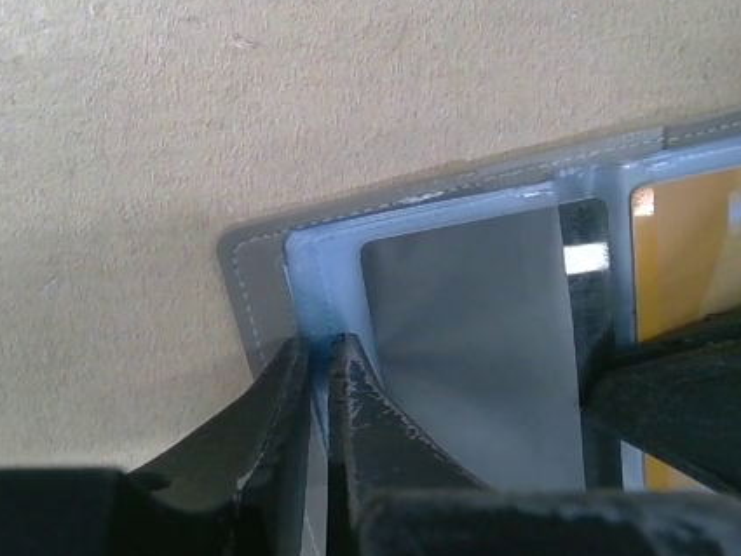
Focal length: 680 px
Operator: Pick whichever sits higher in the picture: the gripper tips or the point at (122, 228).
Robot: The point at (122, 228).
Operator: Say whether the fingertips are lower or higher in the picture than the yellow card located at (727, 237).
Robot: Lower.
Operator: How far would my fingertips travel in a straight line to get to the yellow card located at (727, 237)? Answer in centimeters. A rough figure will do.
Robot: ~10 cm.
